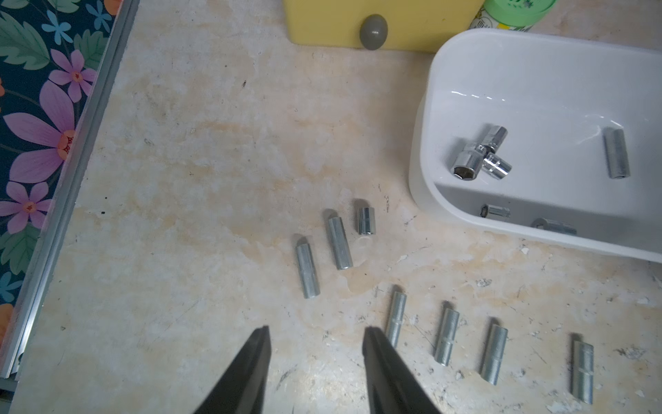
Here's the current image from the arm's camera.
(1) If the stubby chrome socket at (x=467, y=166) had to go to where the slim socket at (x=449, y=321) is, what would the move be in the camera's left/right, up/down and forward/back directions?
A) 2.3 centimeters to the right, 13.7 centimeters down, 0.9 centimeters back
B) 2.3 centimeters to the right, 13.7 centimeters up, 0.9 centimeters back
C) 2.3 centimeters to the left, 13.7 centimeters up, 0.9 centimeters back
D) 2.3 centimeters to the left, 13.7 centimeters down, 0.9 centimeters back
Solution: D
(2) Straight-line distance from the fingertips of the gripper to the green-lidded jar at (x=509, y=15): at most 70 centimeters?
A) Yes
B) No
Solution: A
